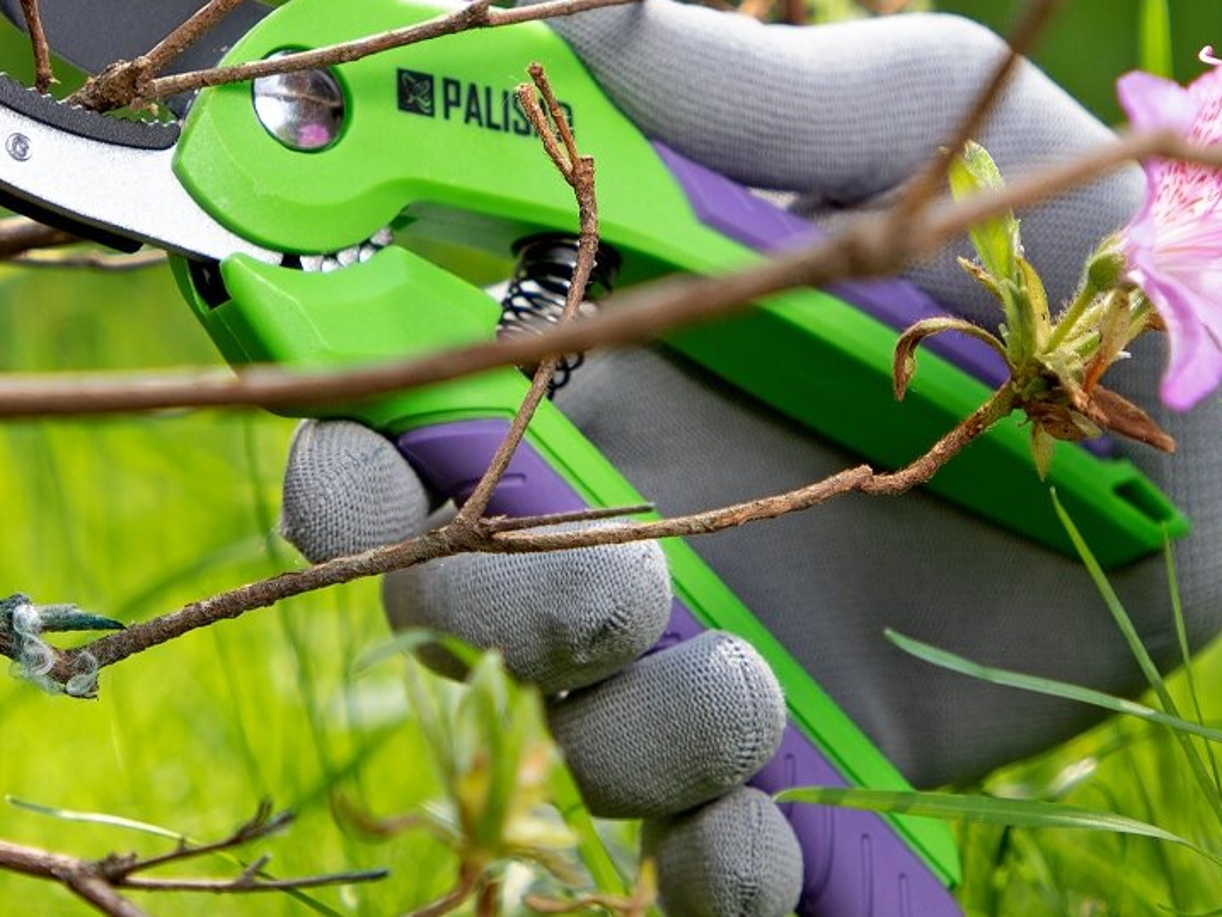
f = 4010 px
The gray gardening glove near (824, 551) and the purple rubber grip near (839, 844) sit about 2.8 inches from each other.
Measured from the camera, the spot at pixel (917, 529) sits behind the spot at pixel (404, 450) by 3.5 inches.
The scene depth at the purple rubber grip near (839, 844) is 21.7 inches.
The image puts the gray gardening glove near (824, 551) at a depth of 24.0 inches.
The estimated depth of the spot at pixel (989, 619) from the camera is 24.5 inches.
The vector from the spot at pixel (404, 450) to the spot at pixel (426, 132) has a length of 1.7 inches.
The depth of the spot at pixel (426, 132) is 21.1 inches.
